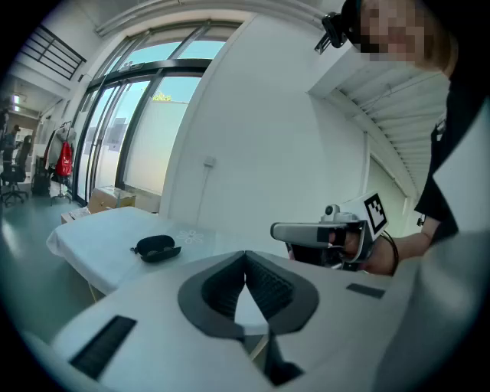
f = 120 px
Need depth of the case @ (155, 246) from the camera.
A. 388 millimetres
B. 808 millimetres
-> A. 388 millimetres
Distance to point (171, 118) exceeds distance to point (250, 217) by how much?
A. 167 millimetres
B. 740 millimetres
C. 351 millimetres
D. 79 millimetres
-> A. 167 millimetres
So how far away from us is point (161, 155) in this picture?
A. 871 millimetres
B. 1258 millimetres
-> B. 1258 millimetres
Camera distance of point (279, 152)?
A. 1038 millimetres
B. 581 millimetres
-> A. 1038 millimetres
Please tell me whether point (151, 171) or point (243, 179) is farther from the camera.
A. point (243, 179)
B. point (151, 171)
-> B. point (151, 171)
what depth is point (169, 150) at
A. 1262 millimetres
B. 2950 millimetres
C. 1929 millimetres
D. 825 millimetres
-> A. 1262 millimetres
Let me check the distance from point (250, 217) to point (151, 171).
A. 913 millimetres
B. 1400 millimetres
C. 2149 millimetres
D. 3296 millimetres
-> B. 1400 millimetres
